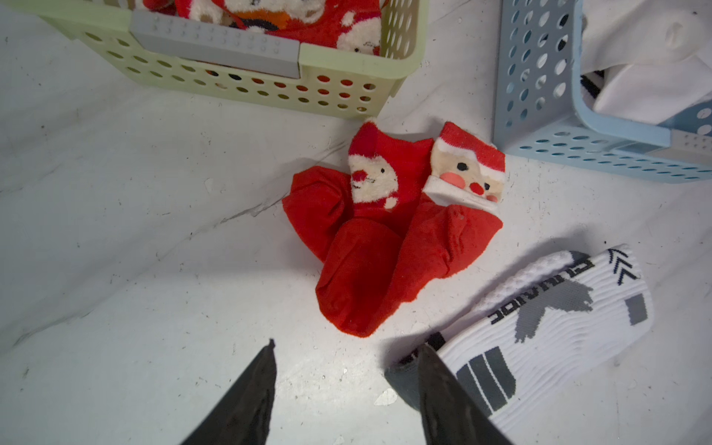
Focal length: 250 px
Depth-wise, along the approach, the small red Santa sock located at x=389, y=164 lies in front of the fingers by 0.13m.
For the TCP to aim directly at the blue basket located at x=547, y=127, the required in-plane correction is 0.13m to the right and 0.06m up.
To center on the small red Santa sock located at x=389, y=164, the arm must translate right.
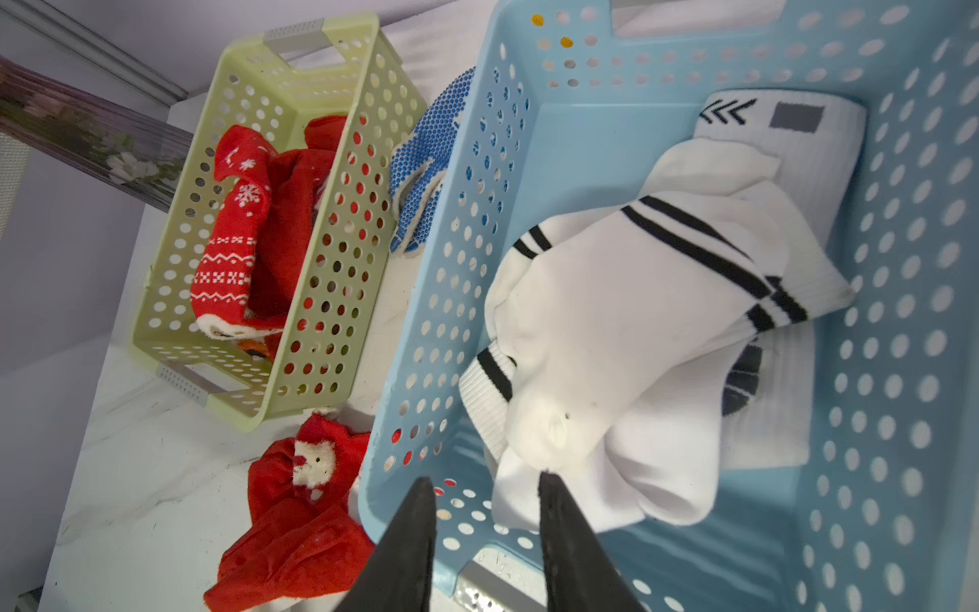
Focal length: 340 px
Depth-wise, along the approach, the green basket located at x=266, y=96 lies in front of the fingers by 0.36m.
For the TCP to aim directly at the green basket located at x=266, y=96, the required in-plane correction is 0.24m to the left and 0.10m up.
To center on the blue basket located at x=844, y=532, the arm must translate right.
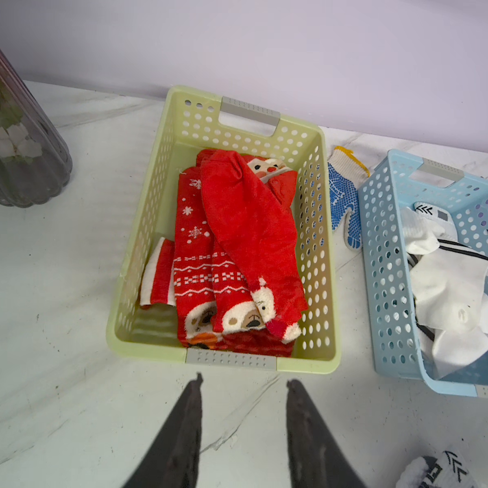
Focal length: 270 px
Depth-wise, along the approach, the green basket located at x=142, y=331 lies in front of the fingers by 0.16m.
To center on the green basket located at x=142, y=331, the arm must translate left.
